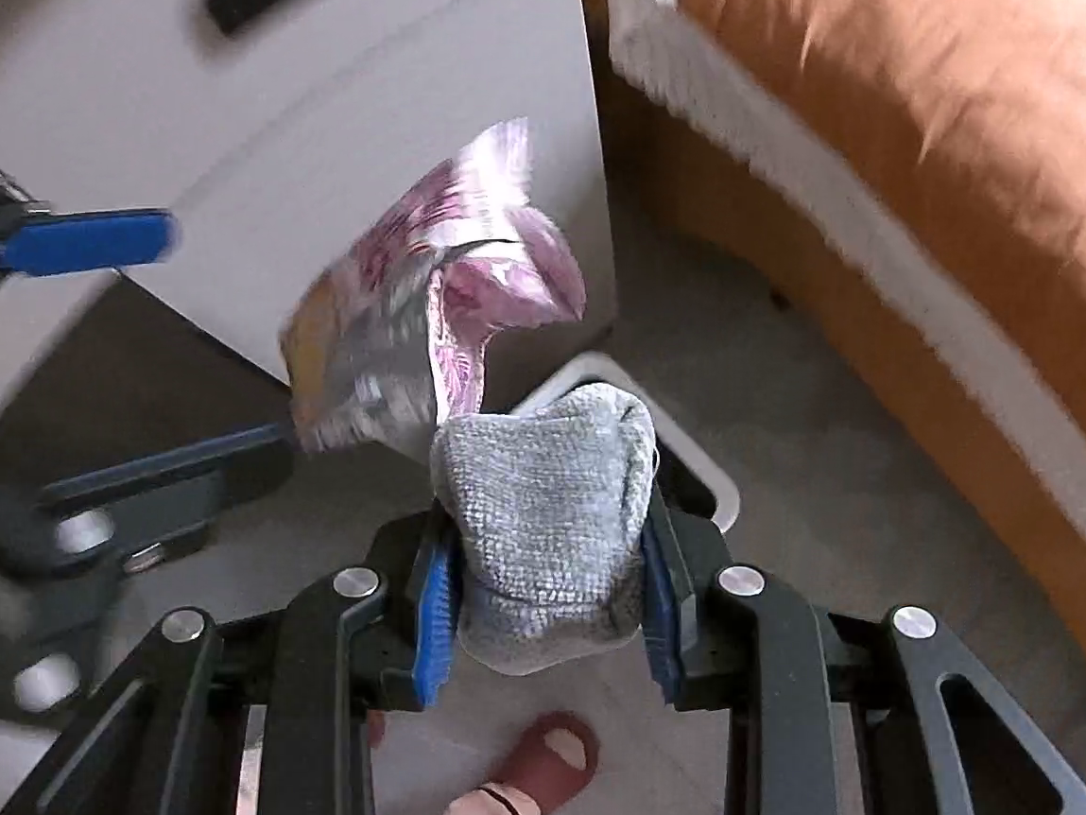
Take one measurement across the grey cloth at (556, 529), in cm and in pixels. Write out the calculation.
Actual span ≈ 3.0 cm
Edge pixels: (461, 545), (646, 514)
Span in pixels = √((646 − 461)² + (545 − 514)²) = 188 px
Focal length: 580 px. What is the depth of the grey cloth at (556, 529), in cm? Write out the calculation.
Distance from the camera = focal length × actual span / span in pixels = 580 × 3.0 / 188 = 9.3 cm
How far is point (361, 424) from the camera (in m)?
0.116
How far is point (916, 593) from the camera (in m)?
0.637
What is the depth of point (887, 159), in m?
0.372
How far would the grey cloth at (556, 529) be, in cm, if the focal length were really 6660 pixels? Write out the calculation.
Distance from the camera = focal length × actual span / span in pixels = 6660 × 3.0 / 188 = 106.3 cm
